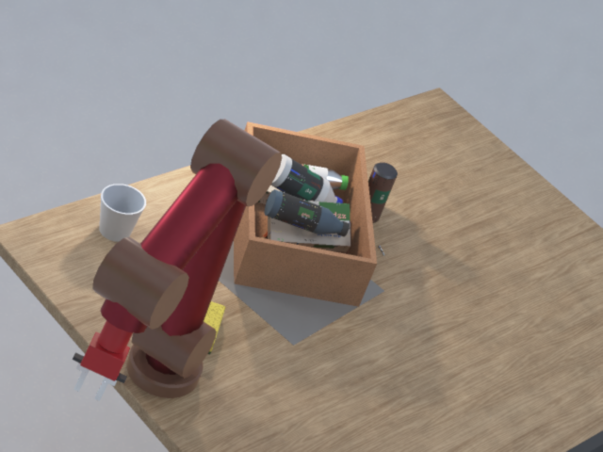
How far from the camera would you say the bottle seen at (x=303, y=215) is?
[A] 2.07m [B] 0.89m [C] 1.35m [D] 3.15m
D
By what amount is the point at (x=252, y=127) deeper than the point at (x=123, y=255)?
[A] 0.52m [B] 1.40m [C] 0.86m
C
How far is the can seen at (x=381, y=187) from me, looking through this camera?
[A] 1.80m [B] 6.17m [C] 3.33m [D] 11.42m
C
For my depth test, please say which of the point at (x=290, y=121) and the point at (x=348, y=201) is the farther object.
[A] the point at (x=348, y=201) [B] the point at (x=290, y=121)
B
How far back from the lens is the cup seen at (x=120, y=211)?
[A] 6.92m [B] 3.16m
B
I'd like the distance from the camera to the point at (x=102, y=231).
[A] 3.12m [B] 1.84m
A
